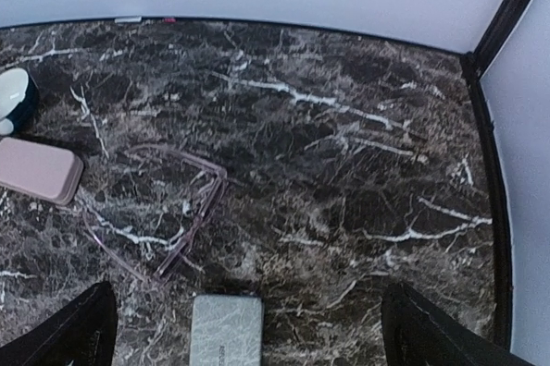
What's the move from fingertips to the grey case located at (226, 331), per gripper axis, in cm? 2 to the left; 18 down; 10 forward
